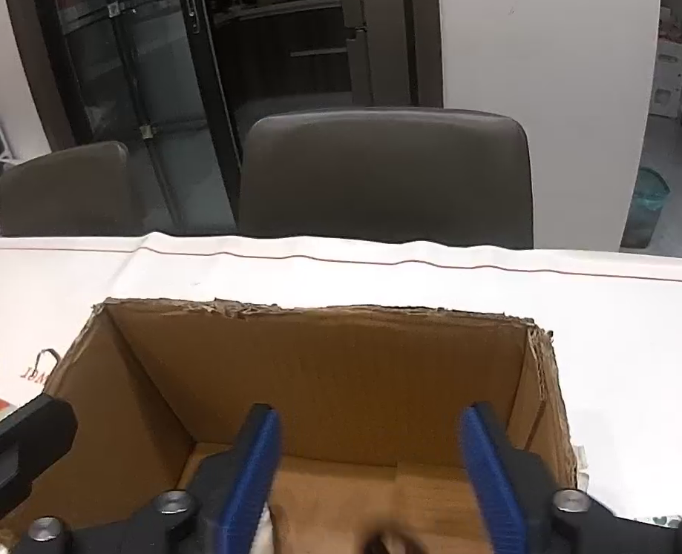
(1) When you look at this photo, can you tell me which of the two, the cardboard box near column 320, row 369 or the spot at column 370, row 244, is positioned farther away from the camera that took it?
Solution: The spot at column 370, row 244.
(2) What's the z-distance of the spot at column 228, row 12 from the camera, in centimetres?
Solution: About 287.6 centimetres.
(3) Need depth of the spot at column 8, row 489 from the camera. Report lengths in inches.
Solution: About 2.9 inches.
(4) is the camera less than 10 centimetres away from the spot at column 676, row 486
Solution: No.
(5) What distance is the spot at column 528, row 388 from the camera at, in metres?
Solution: About 0.187 metres.
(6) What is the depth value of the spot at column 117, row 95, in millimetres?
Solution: About 1516 millimetres.
